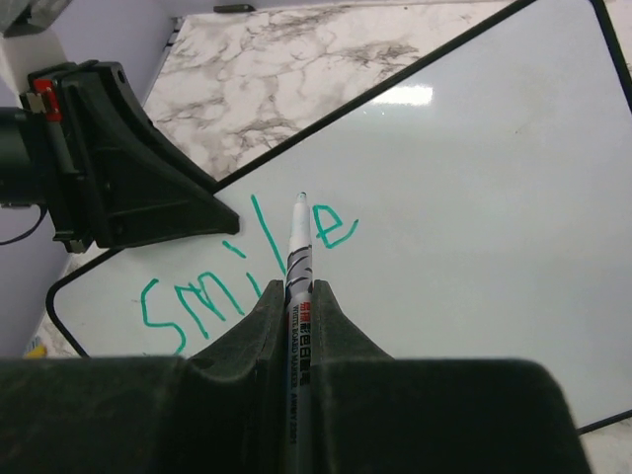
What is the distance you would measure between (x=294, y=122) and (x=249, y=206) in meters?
0.291

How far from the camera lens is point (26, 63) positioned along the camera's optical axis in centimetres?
18.4

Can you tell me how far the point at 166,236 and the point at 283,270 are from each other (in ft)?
0.261

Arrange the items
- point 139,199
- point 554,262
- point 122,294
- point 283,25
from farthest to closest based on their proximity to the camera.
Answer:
point 283,25 > point 122,294 > point 554,262 > point 139,199

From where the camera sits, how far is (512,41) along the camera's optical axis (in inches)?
8.69

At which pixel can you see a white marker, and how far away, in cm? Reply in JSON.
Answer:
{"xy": [299, 251], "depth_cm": 14.9}

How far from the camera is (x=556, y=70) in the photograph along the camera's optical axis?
0.737 feet

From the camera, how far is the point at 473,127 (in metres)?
0.235

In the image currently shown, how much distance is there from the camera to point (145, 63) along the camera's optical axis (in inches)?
27.46

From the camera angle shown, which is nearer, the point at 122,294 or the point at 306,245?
the point at 306,245

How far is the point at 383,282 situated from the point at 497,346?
0.096 meters

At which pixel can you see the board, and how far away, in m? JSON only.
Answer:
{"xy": [475, 178], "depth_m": 0.244}

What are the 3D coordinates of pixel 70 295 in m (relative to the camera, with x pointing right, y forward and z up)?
(-0.184, 0.284, -0.042)

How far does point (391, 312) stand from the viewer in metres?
0.271

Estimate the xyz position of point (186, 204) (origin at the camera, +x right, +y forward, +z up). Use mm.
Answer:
(-82, 241, 21)

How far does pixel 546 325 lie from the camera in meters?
0.268

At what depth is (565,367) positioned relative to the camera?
27.7cm

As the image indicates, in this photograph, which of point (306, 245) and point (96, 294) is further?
point (96, 294)

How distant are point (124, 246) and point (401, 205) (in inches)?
6.94
